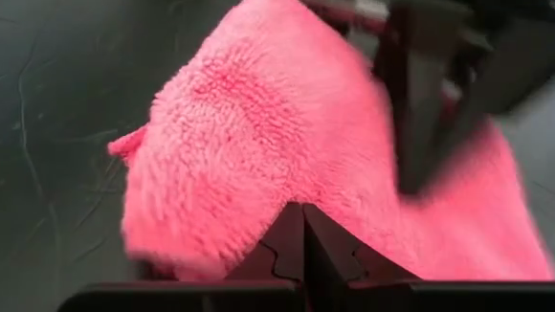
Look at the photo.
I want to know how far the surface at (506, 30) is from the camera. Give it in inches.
5.0
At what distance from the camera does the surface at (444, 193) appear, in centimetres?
13.4
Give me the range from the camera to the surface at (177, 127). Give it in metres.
0.114
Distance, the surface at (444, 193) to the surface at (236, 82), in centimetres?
10.1
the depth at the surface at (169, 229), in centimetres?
9.9
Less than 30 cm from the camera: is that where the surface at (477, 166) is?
yes
